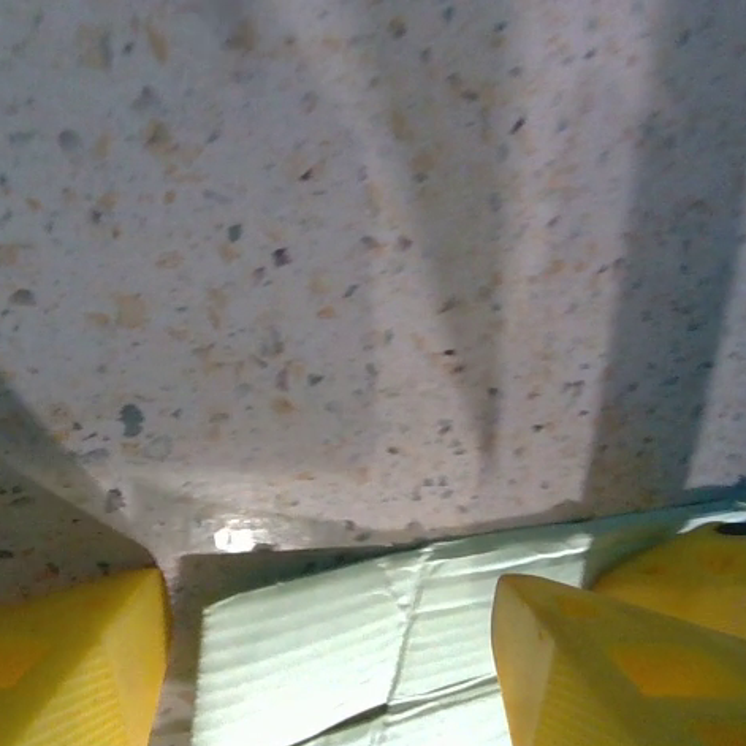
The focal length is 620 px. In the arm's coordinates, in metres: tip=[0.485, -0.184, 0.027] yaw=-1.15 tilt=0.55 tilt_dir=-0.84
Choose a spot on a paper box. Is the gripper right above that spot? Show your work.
Paper box: at (290, 656)
Spot straight below the gripper: (292, 564)
Offset right in the picture ≈ -0.001 m
Offset up in the picture ≈ -0.019 m
Picture right, in the arm's axes = (cos(yaw), sin(yaw)) = (cos(-1.15), sin(-1.15)) = (0.408, -0.913)
Picture up, in the arm's axes = (-sin(yaw), cos(yaw)) = (0.913, 0.408)
Move = offset right × picture right + offset up × picture up = -0.001 × (0.408, -0.913) + (-0.019) × (0.913, 0.408) = (-0.018, -0.007) m
Target = tip + move = (0.485, -0.184) + (-0.018, -0.007) = (0.467, -0.191) m
Length of the move = √((-0.018)² + (-0.007)²) = 0.019 m
Lined up (within 0.02 m)? 0.019 < 0.02, so yes
